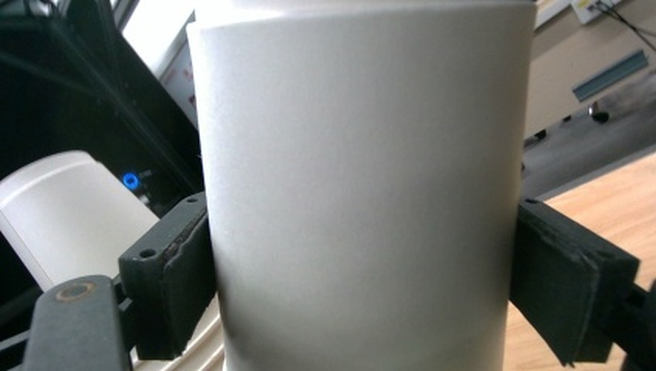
The z-distance from the camera to the point at (164,302) is 0.06 meters.
Out of the point at (584,163) and the cup @ (364,192), the one further from the camera is the point at (584,163).
From the viewpoint of this photo, the point at (461,181) is 0.06 meters away.
The real-world distance between the cup @ (364,192) and the point at (584,163) is approximately 1.85 meters.
